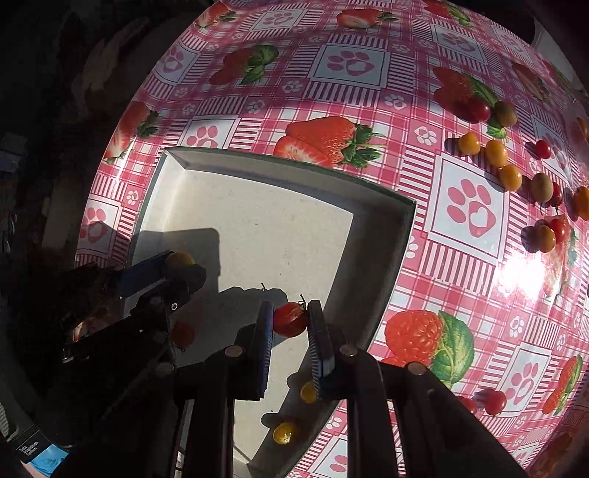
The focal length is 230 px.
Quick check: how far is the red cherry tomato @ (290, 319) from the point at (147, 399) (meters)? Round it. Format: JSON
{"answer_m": 0.08}
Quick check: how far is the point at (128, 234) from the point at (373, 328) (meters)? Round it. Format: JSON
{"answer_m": 0.27}
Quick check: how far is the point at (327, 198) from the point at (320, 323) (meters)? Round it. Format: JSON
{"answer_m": 0.10}
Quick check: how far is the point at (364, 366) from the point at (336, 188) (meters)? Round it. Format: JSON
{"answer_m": 0.11}
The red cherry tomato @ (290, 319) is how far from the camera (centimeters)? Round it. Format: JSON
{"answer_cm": 11}
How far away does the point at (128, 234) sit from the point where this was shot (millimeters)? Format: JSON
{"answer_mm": 223}
